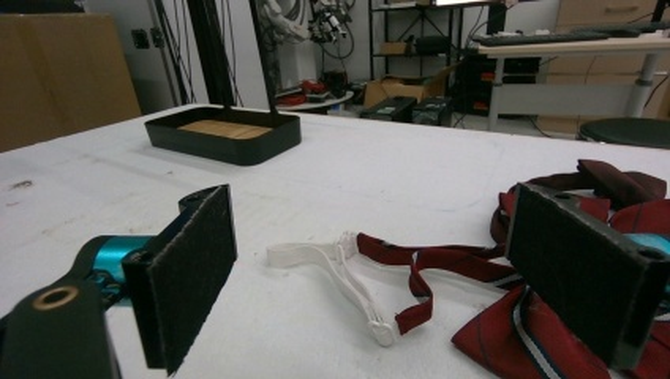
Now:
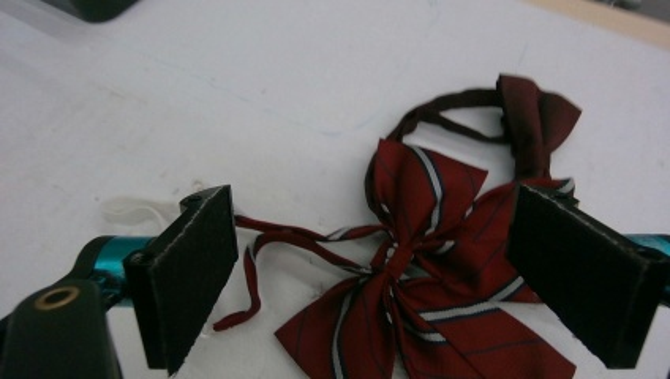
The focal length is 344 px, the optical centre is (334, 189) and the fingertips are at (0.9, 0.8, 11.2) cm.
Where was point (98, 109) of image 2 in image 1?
[252, 205]
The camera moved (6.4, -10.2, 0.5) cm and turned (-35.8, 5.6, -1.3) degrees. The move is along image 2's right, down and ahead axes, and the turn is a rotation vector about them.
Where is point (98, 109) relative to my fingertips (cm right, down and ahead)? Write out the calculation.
Same point in image 1: (252, 205)
Lens distortion: small
Corrected for the turn = (252, 205) rotated by (35.8, -5.6, 1.3) degrees = (196, -43)
Parallax in y = -43 - 109 = -152 px
Pixels from centre = -43 - 189 = -232 px
Depth = (focal length * move down - pixels from centre * move ahead) / parallax = (344 * (-10.2) - (-232) * 0.5) / (-152) = (-3508.8 - (-116)) / (-152) = -3392.8 / (-152) = 22.3 cm
Right of the camera ≈ -15.4 cm
Down from the camera ≈ -5.3 cm
Offset = (right, down, depth) - fingertips = (-15.4, -5.3, 22.3) - (0.9, 0.8, 11.2) = (-16.3, -6.1, 11.1) cm
Would closing now pinch that exact spot? no
